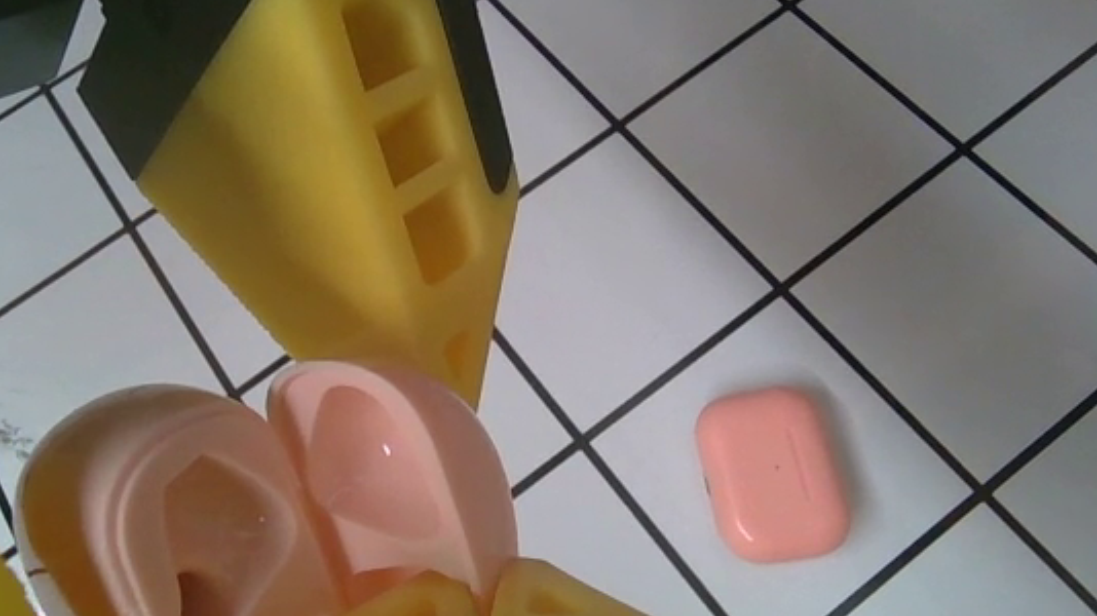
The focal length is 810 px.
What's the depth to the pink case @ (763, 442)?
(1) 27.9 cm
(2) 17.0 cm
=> 1
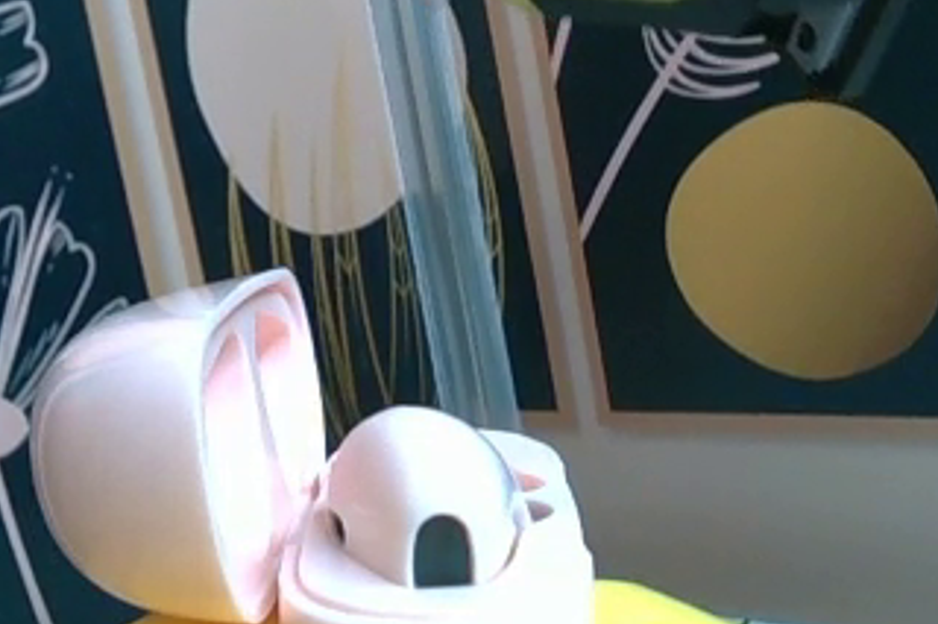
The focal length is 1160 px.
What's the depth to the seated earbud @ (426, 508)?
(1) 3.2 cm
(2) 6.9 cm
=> 2
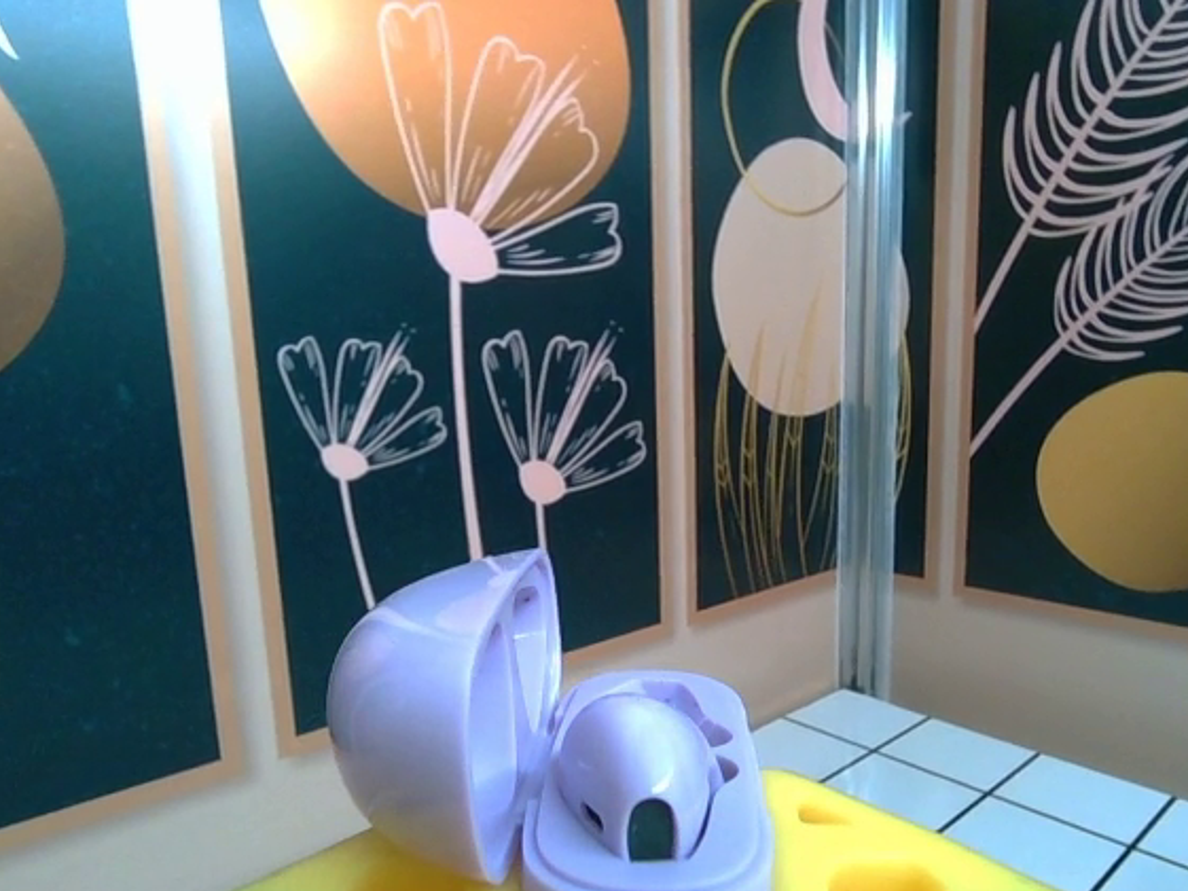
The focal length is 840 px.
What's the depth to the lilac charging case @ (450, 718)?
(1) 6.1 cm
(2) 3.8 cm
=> 1
